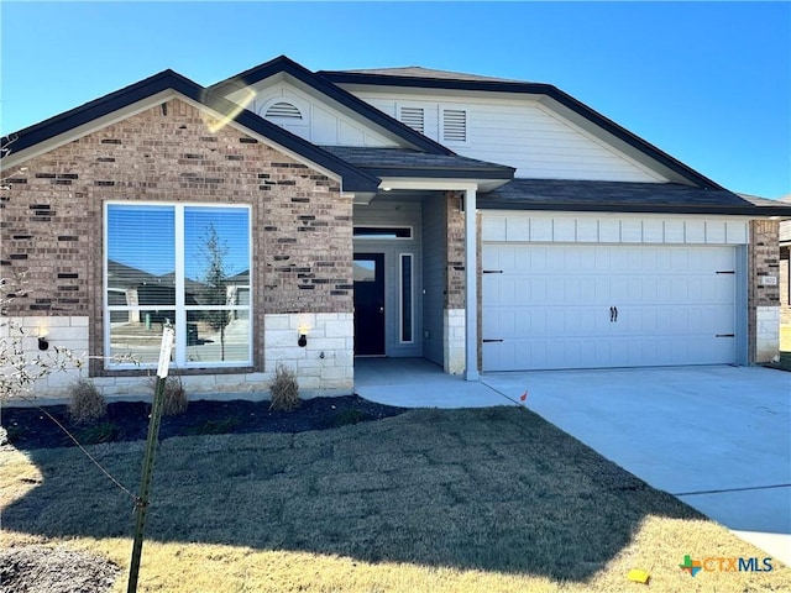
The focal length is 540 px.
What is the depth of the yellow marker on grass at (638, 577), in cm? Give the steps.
Opposite edges: (627, 574), (650, 578)
True size ≈ 13.4 cm
Apparent size = √((650 - 627)² + (578 - 574)²) = 23 px
Depth = focal length × true size / apparent size = 540 × 13.4 / 23 = 314.6 cm
